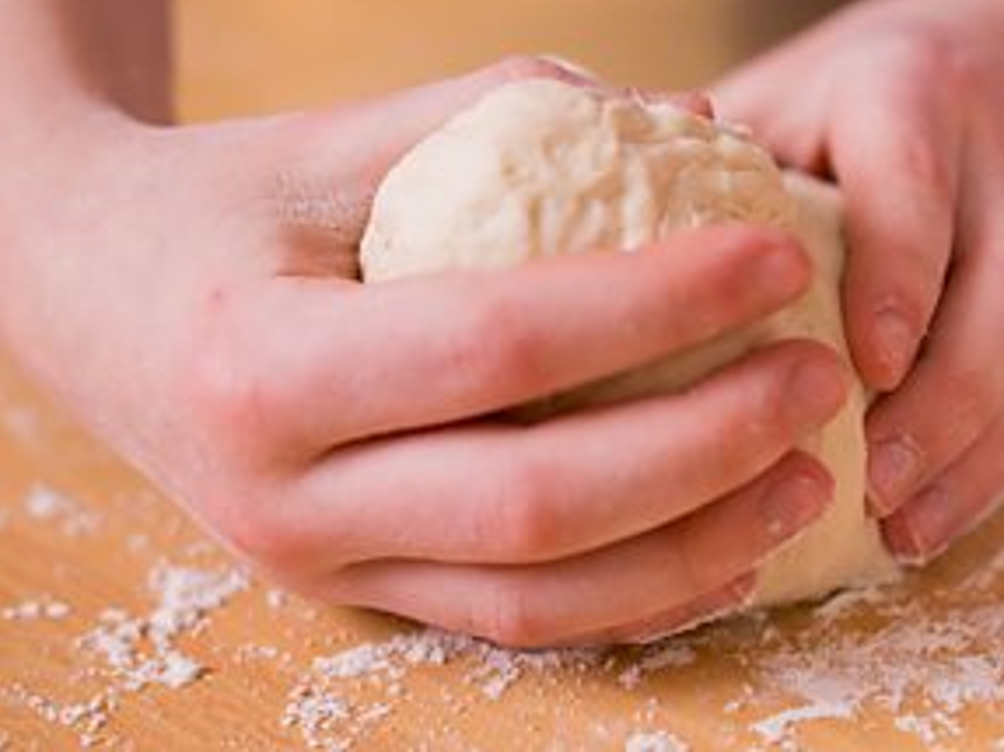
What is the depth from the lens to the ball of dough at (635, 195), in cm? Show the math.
Opposite edges: (396, 164), (898, 570)
True span across the line of sight ≈ 8.8 cm
Span in the image = sqrt((898 - 396)^2 + (570 - 164)^2) = 646 px
Focal length ≈ 2890 px
Distance = focal length * true span / span in the image = 2890 * 8.8 / 646 = 39.4 cm
